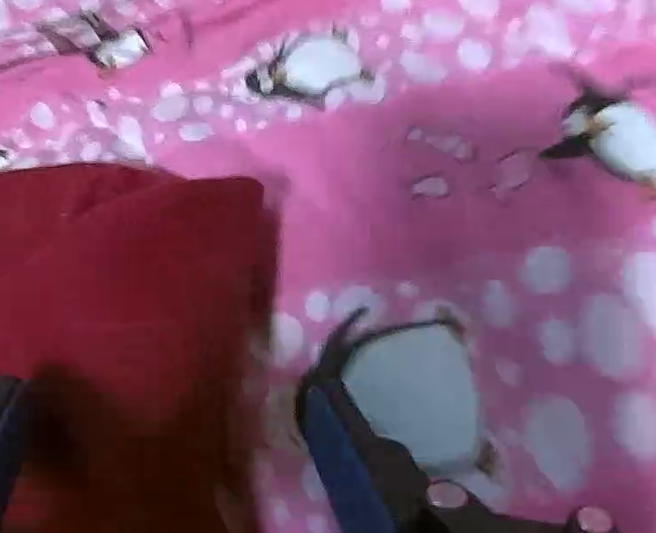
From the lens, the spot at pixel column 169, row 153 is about 20.5 cm away.
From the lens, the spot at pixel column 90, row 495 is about 11.8 cm away.
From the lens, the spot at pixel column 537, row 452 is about 12.1 cm away.
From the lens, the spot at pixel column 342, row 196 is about 17.3 cm away.
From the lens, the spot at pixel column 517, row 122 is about 17.2 cm away.
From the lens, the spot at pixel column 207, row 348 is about 13.9 cm away.
